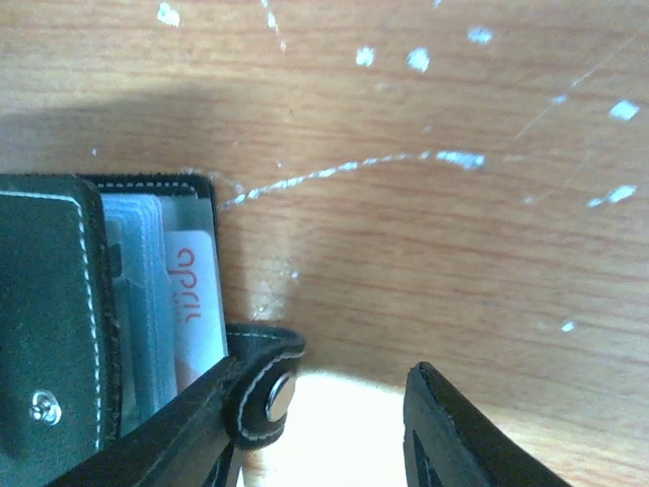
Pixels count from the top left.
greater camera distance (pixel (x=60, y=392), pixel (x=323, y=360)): pixel (x=323, y=360)
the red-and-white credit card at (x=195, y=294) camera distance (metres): 0.10
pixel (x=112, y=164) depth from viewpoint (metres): 0.11
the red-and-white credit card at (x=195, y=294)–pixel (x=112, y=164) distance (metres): 0.05
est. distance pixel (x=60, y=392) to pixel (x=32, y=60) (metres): 0.09
